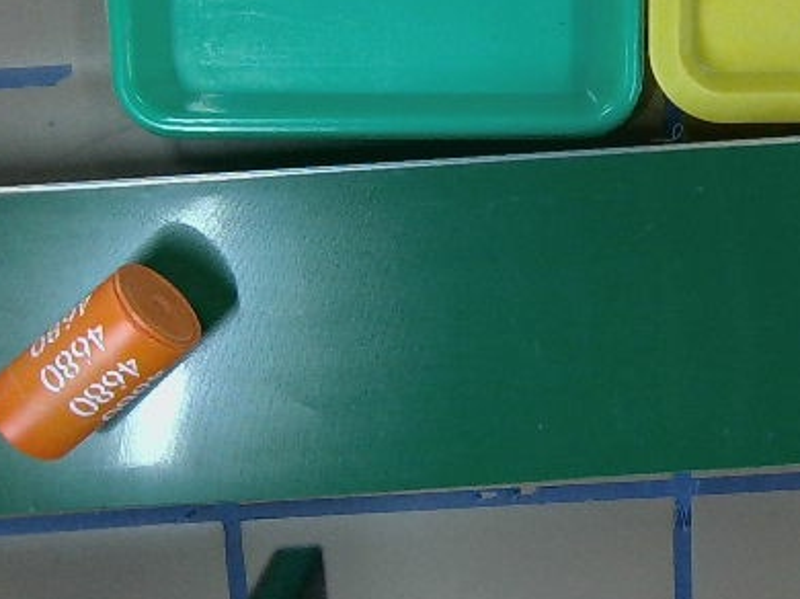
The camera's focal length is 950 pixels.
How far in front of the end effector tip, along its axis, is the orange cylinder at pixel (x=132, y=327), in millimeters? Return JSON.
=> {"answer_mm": 240}
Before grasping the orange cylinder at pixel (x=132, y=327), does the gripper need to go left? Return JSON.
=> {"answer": true}
